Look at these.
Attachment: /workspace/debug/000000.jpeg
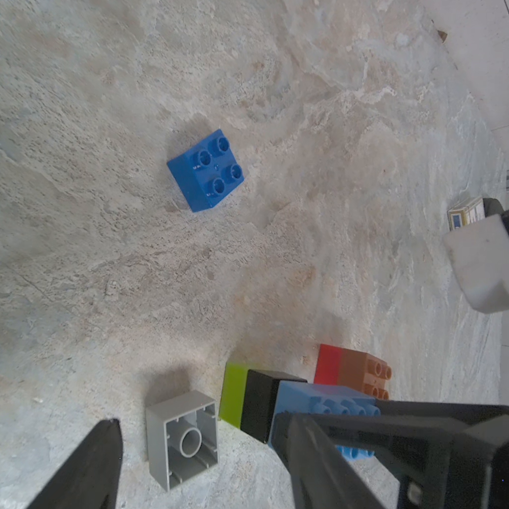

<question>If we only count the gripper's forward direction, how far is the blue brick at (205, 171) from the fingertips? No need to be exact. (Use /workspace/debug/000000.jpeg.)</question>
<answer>~4 inches</answer>
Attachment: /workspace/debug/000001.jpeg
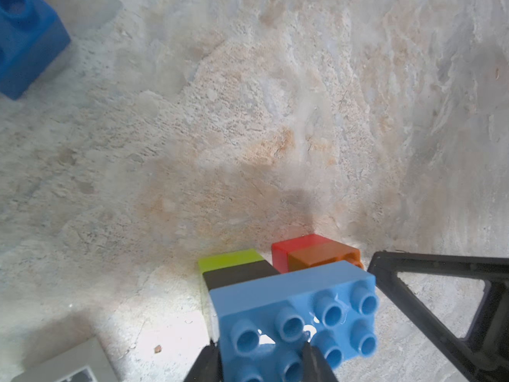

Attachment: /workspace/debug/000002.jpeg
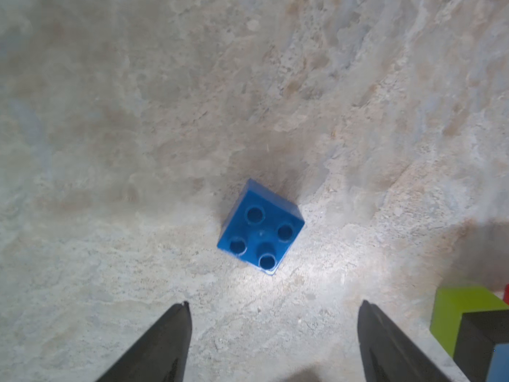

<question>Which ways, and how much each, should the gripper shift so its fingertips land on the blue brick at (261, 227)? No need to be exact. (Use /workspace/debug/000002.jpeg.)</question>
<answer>left 0 inches; up 1 inch; forward 1 inch</answer>
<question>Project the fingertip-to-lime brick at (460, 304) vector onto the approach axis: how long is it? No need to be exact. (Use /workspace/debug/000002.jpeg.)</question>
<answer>~1 inch</answer>
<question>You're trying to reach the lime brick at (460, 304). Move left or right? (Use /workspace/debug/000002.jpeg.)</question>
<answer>right</answer>
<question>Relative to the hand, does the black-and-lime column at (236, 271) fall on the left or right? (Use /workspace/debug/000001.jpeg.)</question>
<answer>left</answer>
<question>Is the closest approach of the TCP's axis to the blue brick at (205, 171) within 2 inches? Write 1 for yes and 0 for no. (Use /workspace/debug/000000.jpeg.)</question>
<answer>1</answer>
